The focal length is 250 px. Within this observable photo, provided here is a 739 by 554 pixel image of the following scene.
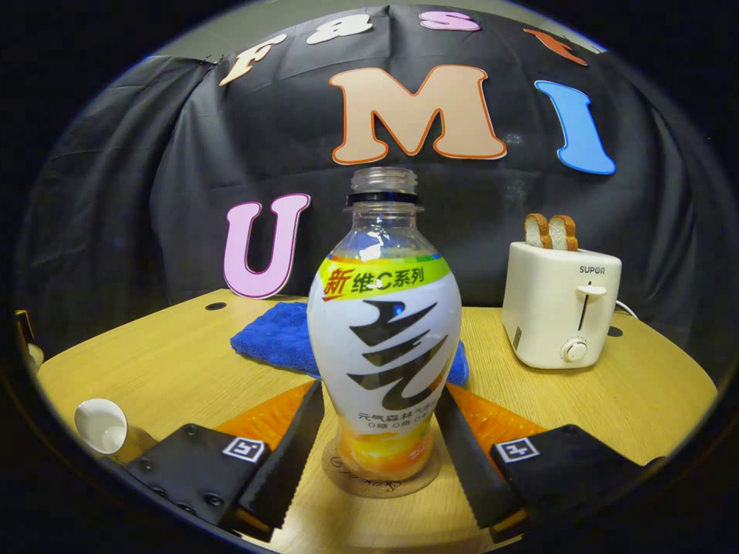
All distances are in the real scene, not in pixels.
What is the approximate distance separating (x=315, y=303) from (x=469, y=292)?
529 mm

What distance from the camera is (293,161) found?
562 mm

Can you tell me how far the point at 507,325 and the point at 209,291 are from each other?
86.7 cm

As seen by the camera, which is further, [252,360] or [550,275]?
[252,360]

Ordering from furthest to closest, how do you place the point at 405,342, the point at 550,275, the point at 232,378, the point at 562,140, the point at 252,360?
the point at 562,140, the point at 252,360, the point at 232,378, the point at 550,275, the point at 405,342

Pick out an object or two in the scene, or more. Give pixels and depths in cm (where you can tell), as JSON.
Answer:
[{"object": "water bottle", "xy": [382, 346]}, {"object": "blue towel", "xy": [275, 338], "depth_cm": 32.9}, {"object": "round coaster", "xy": [382, 488]}, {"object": "cream toaster", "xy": [564, 303], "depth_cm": 21.4}, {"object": "teacup", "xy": [99, 426]}, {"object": "wooden table", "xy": [183, 361], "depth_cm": 28.0}]

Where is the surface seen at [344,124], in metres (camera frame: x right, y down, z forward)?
(-0.064, -0.403, 0.467)

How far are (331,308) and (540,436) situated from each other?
10.2cm

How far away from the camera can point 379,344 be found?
0.082 metres

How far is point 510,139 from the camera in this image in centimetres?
40.8

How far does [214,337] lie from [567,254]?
55.7 centimetres

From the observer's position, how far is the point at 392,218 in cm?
9.4

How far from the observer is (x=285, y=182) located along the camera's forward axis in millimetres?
590

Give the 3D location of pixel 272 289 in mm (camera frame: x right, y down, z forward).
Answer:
(-252, 36, 599)

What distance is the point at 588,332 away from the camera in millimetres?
203

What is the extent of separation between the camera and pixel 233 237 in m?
0.661

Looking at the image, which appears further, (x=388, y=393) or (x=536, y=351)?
(x=536, y=351)

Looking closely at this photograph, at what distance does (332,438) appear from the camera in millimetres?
172
